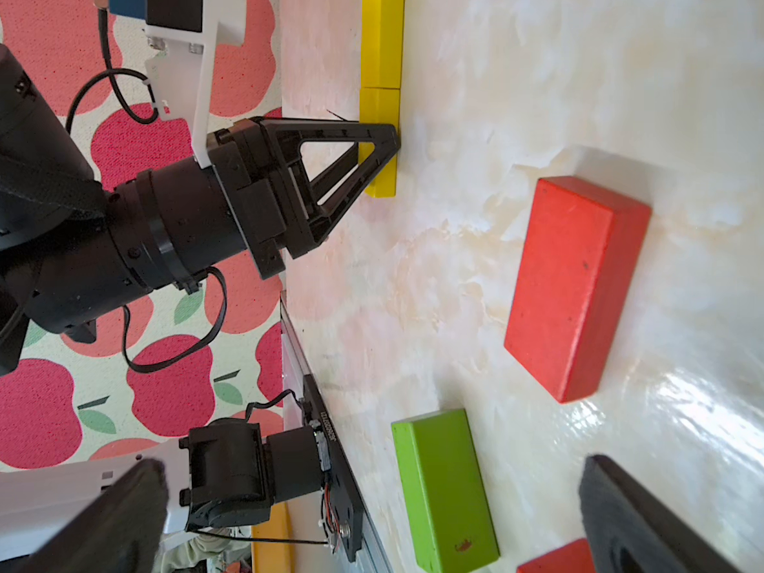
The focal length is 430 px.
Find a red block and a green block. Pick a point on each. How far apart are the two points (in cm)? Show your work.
Red block: at (586, 224), depth: about 12.0 cm
Green block: at (440, 474), depth: about 19.8 cm
Gap in the image plane: about 10.8 cm
Depth gap = 19.8 - 12.0 = 7.8 cm
Distance = sqrt(gap in the image plane^2 + depth gap^2) = sqrt(10.8^2 + 7.8^2) = 13.3 cm
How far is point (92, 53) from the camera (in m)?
0.585
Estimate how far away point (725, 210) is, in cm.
10.1
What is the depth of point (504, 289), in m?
0.178
